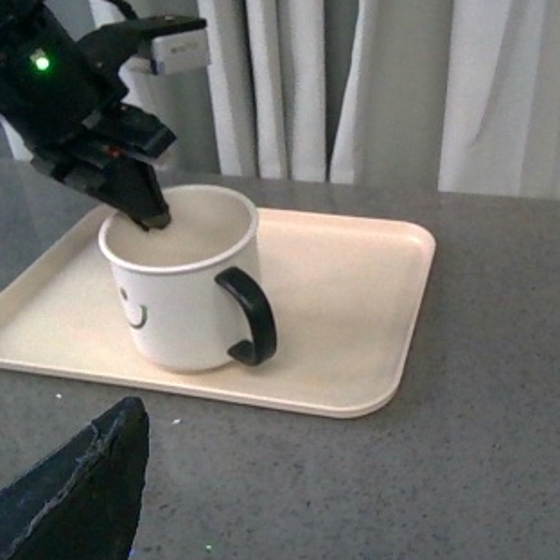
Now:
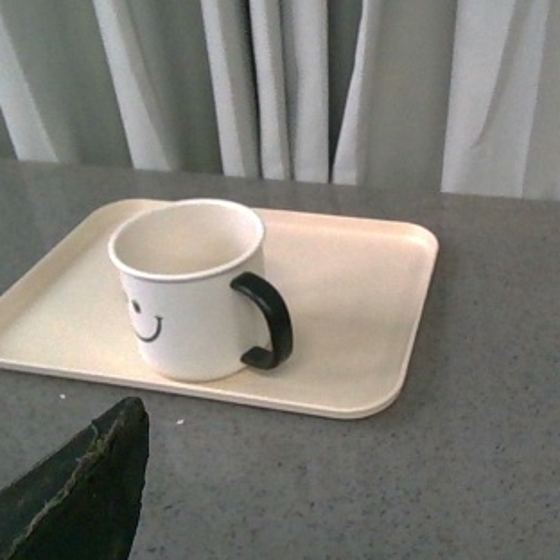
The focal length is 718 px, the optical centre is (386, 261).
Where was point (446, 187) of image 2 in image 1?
[443, 186]
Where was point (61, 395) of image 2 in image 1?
[58, 395]
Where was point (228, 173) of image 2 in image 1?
[226, 172]
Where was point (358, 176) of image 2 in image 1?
[355, 175]
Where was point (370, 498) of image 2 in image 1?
[366, 496]
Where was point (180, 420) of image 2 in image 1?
[177, 420]
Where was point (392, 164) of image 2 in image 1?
[389, 162]
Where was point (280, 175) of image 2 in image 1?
[278, 173]
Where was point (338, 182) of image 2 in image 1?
[335, 181]
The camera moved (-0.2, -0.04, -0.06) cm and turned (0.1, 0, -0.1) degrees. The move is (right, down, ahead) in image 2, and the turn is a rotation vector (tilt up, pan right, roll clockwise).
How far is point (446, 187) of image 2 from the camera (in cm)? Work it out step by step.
Match in image 1: (443, 186)
Lens distortion: small
Corrected for the turn = (443, 186) rotated by (-0.1, 0, 0.1) degrees = (443, 187)
Parallax in x = 443 - 446 = -3 px, too small to triangulate
Estimated depth ≈ 68.3 cm
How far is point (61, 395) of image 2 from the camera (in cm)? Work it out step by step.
Match in image 1: (58, 395)
Lens distortion: small
Corrected for the turn = (58, 395) rotated by (-0.1, 0, 0.1) degrees = (58, 396)
Parallax in x = 58 - 61 = -3 px, too small to triangulate
Estimated depth ≈ 45.2 cm
